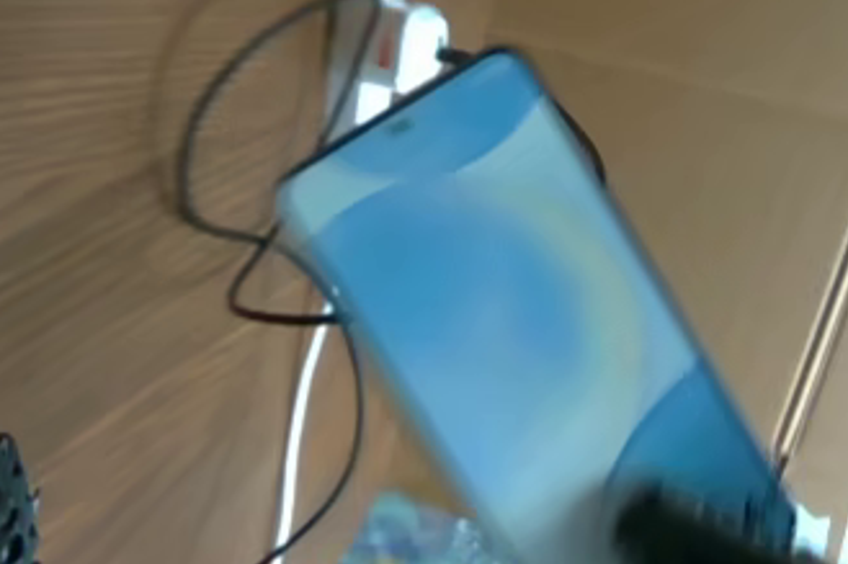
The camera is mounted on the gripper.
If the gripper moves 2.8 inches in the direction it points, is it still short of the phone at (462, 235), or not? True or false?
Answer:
true
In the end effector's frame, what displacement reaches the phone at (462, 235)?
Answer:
right: 0.3 inches, then down: 1.2 inches, then forward: 4.4 inches
